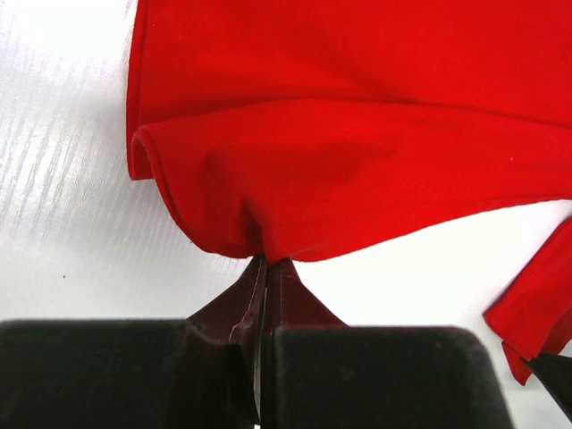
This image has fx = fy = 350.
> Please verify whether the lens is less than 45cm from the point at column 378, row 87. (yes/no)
Yes.
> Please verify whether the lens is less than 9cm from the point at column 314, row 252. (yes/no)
No.
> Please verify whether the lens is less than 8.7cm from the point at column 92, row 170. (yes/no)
No.
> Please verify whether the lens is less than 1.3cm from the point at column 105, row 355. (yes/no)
No.
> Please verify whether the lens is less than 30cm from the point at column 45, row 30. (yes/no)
Yes.
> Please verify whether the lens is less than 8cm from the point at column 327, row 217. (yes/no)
No.
